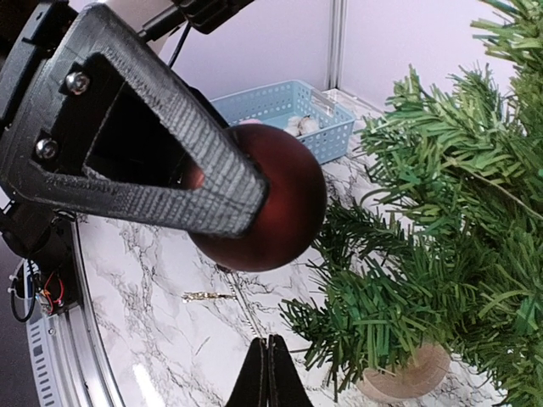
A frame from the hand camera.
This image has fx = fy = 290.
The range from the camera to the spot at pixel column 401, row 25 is 523 mm.
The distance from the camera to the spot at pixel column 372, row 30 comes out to 597 mm.
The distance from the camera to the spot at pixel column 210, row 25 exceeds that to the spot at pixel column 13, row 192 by 51 mm.
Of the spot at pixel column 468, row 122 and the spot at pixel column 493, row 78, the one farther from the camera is the spot at pixel column 493, row 78.
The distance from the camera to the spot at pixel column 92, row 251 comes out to 415 mm.
